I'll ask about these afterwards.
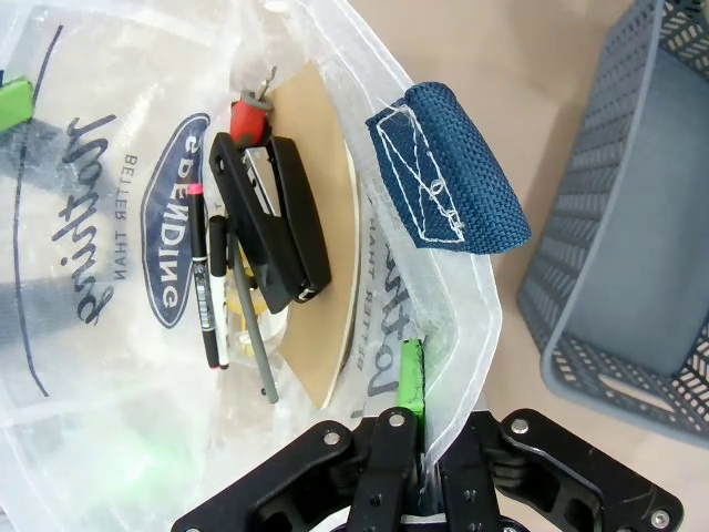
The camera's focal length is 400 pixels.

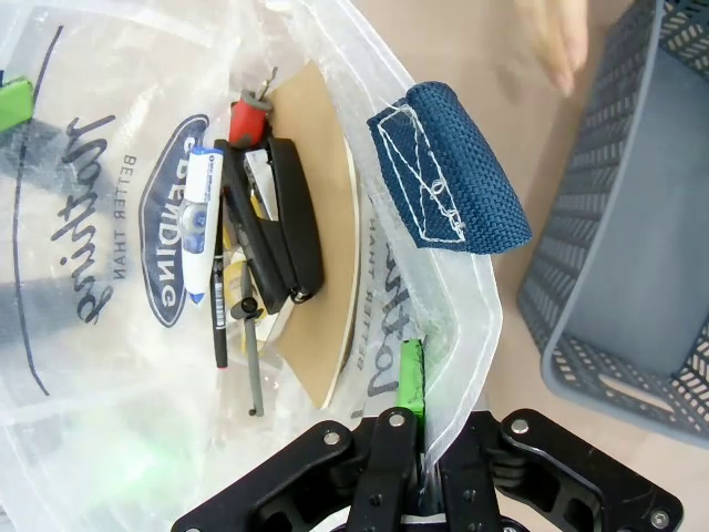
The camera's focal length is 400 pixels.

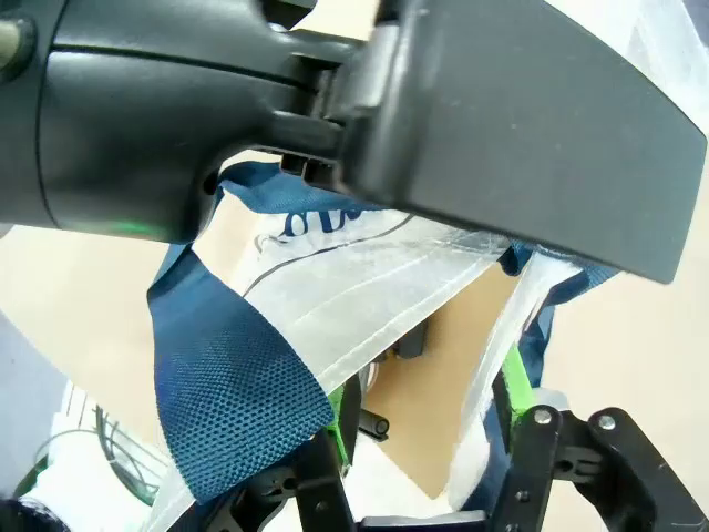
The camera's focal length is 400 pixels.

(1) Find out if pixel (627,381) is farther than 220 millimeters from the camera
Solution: Yes
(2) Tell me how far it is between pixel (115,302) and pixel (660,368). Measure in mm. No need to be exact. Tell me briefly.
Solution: It's about 556 millimeters.
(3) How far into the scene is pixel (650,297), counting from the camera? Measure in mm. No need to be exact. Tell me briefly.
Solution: Its depth is about 321 millimeters.
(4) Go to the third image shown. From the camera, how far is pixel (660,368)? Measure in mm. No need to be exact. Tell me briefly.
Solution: Roughly 315 millimeters from the viewpoint.
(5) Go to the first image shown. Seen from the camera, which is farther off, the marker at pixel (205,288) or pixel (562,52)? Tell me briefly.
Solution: Pixel (562,52) is deeper.
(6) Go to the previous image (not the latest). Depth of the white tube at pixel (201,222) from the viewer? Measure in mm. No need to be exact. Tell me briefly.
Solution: The depth is 186 millimeters.
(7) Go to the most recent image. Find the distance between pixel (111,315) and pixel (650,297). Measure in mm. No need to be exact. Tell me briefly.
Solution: ~540 millimeters
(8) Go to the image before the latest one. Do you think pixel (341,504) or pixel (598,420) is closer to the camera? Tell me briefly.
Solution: Pixel (341,504) is closer.
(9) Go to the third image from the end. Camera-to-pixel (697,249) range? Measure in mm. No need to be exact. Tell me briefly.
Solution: Roughly 263 millimeters from the viewpoint.
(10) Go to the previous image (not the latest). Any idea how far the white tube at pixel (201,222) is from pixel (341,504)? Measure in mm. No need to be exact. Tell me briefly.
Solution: It comes to 142 millimeters.
